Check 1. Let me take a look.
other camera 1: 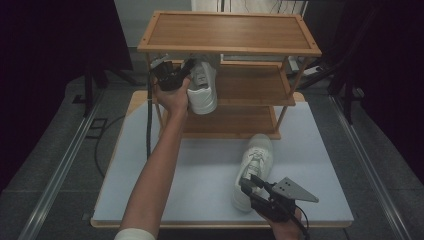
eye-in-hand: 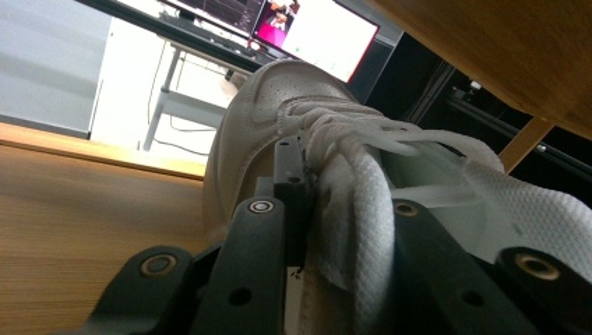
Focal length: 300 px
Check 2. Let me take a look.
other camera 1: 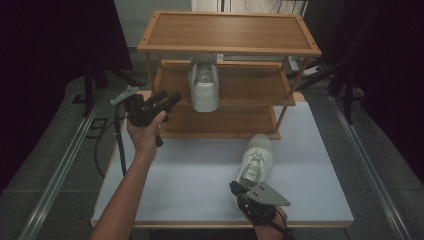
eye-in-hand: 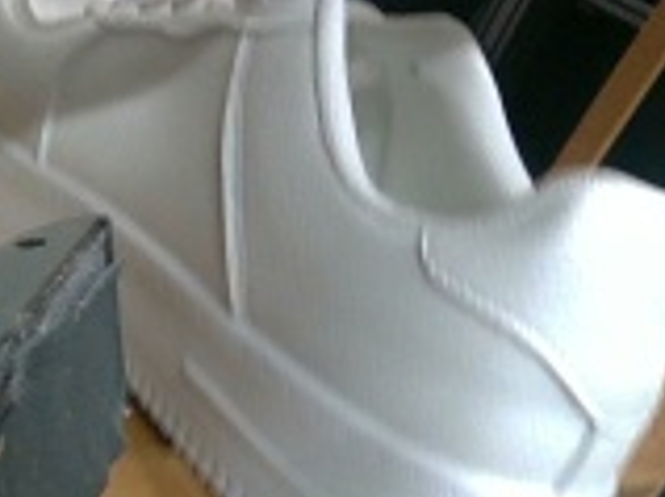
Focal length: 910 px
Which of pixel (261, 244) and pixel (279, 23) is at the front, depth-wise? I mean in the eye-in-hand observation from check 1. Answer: pixel (261, 244)
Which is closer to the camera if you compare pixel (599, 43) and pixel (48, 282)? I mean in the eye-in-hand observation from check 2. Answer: pixel (48, 282)
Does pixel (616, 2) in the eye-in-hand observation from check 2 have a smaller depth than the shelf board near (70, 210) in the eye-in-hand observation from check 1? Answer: no
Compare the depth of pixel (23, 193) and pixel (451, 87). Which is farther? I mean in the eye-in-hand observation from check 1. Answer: pixel (451, 87)
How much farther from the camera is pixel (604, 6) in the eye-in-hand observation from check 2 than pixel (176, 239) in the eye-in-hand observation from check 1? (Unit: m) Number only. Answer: 1.298
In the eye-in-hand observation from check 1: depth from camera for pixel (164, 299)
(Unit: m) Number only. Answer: 0.051
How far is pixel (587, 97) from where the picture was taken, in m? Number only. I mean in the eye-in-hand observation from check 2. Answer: 1.523
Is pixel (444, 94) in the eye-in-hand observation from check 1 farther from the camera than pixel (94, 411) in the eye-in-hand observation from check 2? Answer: yes
